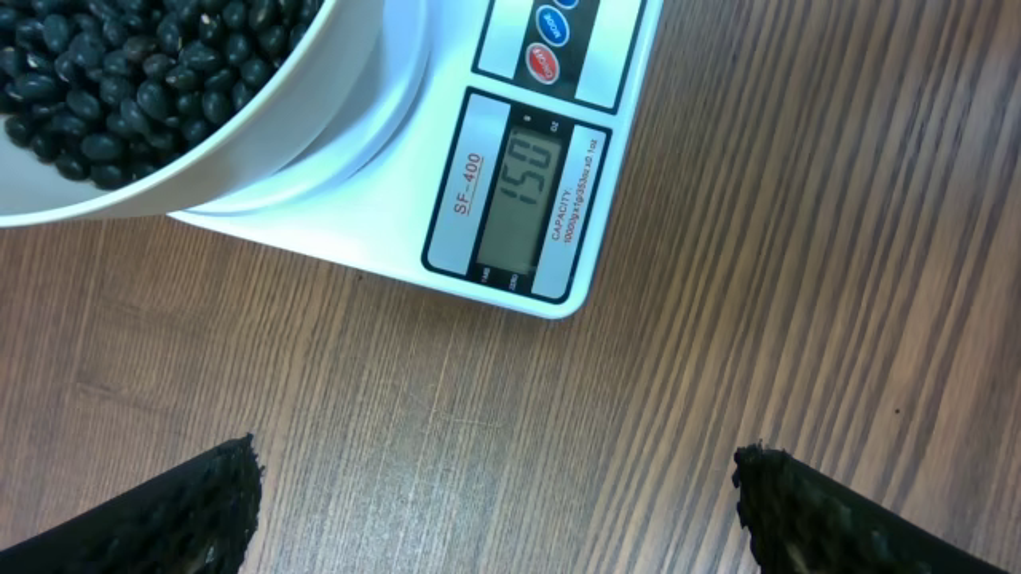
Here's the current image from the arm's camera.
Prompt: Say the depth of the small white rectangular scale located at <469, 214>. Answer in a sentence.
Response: The z-distance from the camera to the small white rectangular scale located at <469, 214> is 187 millimetres.

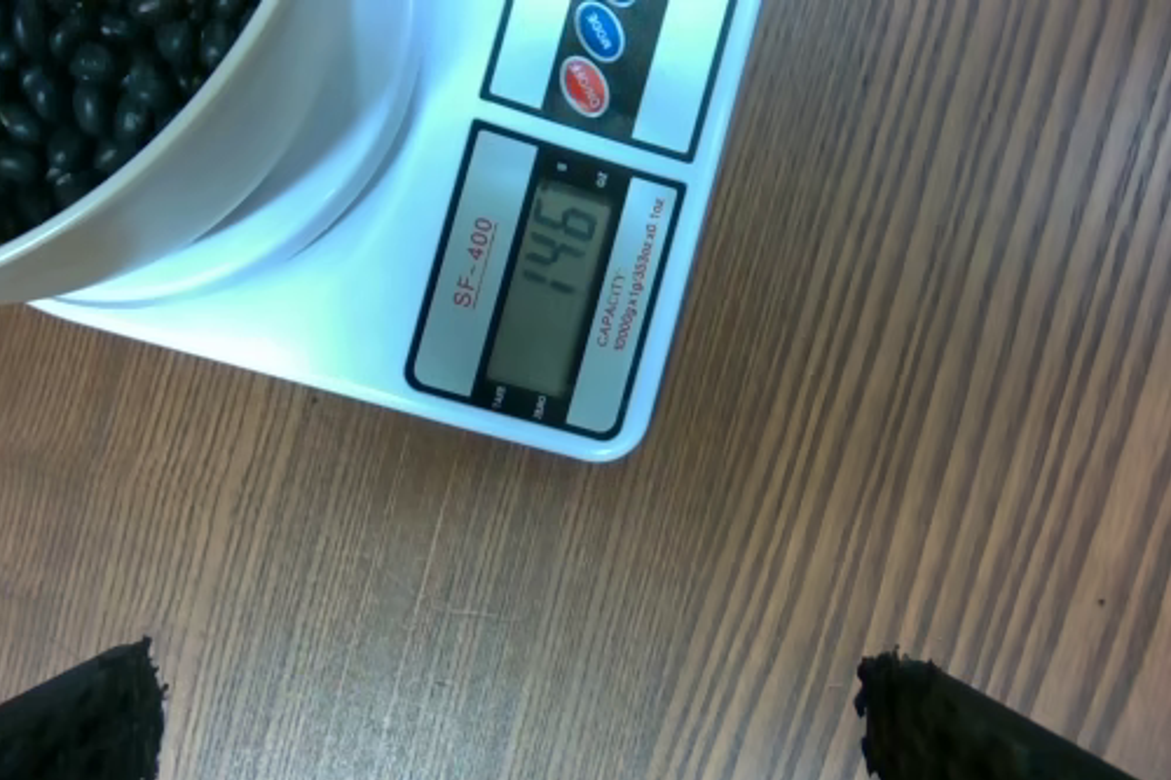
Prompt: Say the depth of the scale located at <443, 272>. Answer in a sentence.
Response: The z-distance from the camera to the scale located at <443, 272> is 186 millimetres.

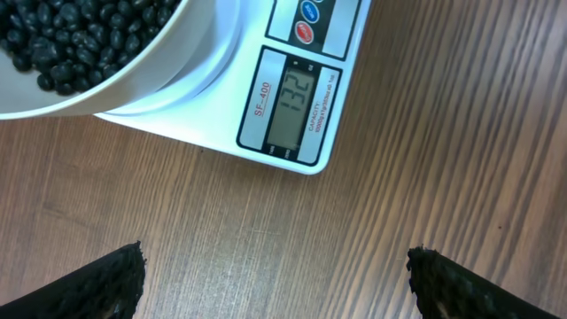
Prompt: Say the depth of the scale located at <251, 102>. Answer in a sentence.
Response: The z-distance from the camera to the scale located at <251, 102> is 186 millimetres.

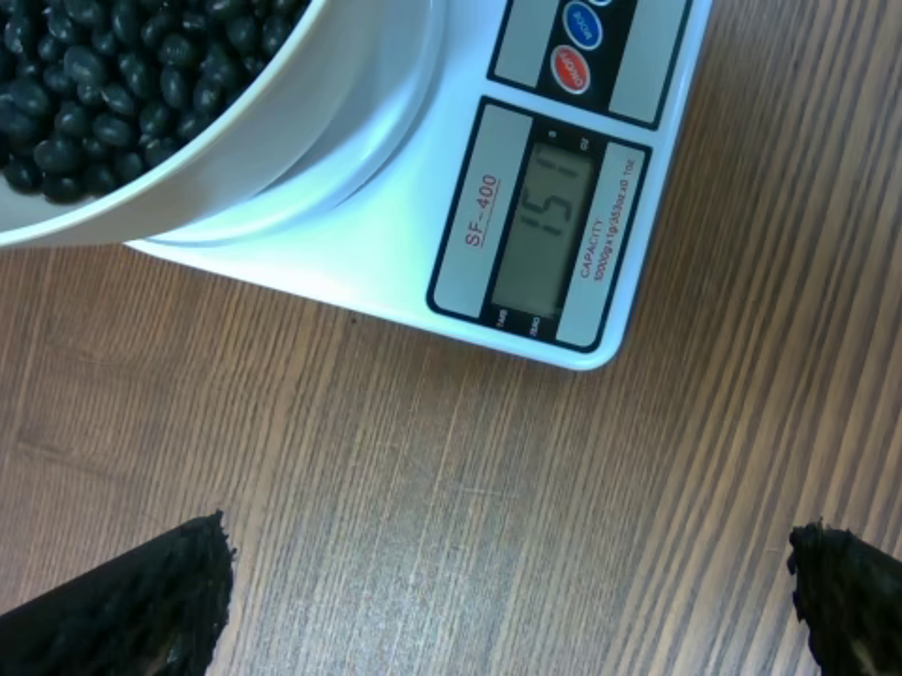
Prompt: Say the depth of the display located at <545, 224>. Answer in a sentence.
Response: The z-distance from the camera to the display located at <545, 224> is 188 millimetres.

